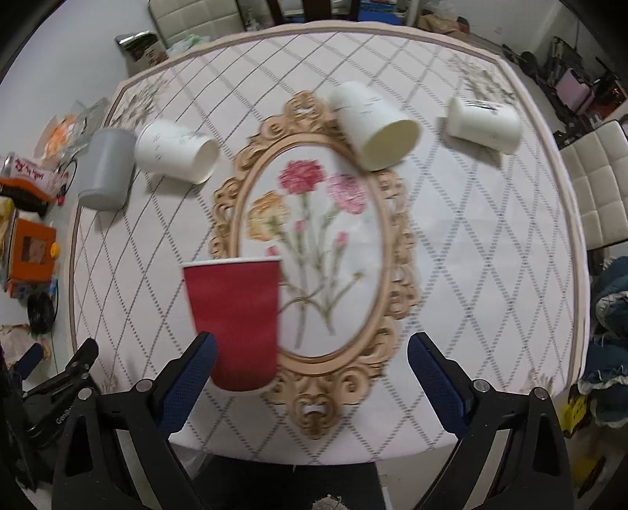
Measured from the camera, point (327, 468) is 21.0 cm away.
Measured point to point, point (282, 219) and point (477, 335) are 24.7 cm apart.
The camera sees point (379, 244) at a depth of 23.2 cm.
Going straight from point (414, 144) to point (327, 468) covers 37.3 cm.
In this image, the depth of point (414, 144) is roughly 21.2 cm.
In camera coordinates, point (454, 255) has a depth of 22.6 cm.
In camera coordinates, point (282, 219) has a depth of 24.2 cm.
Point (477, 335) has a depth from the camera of 21.4 cm.
